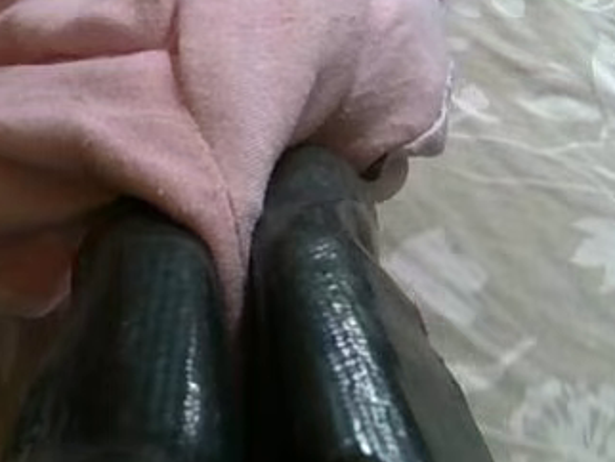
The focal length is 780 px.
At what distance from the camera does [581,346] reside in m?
0.34

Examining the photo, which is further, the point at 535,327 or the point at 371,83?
the point at 535,327

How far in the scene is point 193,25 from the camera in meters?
0.09

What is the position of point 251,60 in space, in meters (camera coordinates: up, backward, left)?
(0.019, -0.082, 0.006)

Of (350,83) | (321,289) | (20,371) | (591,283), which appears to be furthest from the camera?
(591,283)

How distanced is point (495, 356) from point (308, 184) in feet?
0.90

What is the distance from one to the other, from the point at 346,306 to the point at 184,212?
17 millimetres

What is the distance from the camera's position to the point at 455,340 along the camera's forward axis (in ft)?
1.11

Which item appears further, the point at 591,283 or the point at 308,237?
the point at 591,283

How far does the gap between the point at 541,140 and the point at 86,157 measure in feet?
1.15

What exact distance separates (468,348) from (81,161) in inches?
11.04

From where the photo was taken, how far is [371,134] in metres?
0.10

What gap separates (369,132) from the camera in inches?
3.89

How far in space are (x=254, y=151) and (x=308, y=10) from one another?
0.02 metres

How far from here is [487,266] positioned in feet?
1.17

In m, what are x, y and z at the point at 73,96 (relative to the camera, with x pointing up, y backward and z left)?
(0.015, -0.083, 0.027)

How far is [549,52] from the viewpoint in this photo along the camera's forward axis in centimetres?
42.4

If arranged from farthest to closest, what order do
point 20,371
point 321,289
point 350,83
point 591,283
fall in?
point 591,283, point 20,371, point 350,83, point 321,289

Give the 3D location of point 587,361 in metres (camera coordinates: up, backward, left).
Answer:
(-0.053, -0.337, -0.113)

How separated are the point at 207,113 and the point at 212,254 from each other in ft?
0.05

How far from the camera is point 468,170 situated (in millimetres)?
380

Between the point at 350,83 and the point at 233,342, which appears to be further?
the point at 350,83

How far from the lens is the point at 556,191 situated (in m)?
0.38
